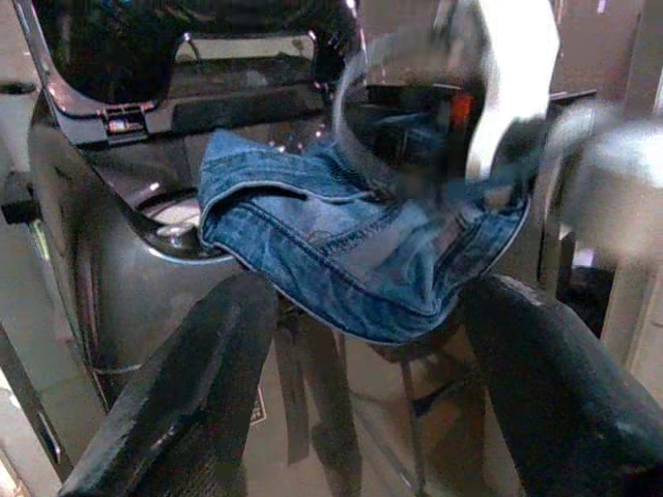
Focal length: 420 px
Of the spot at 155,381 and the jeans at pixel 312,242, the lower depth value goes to the spot at 155,381.
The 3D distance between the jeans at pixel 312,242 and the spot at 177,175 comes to 36.4 cm.
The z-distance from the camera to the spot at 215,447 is 6.5 cm.
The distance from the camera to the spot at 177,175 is 54.7 cm.
